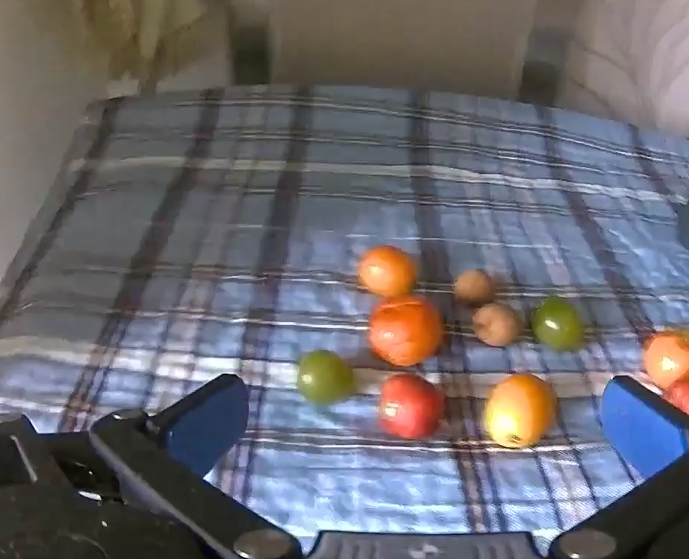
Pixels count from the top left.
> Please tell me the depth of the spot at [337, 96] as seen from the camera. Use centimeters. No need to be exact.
Its depth is about 49cm.
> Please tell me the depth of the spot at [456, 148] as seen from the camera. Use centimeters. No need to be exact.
Its depth is about 48cm.
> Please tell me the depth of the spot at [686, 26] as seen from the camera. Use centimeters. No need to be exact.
Its depth is about 56cm.
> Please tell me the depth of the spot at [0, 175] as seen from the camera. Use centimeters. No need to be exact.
Its depth is about 43cm.
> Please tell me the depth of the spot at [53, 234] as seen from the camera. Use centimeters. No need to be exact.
Its depth is about 39cm.
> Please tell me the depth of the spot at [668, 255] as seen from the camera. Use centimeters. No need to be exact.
Its depth is about 37cm.
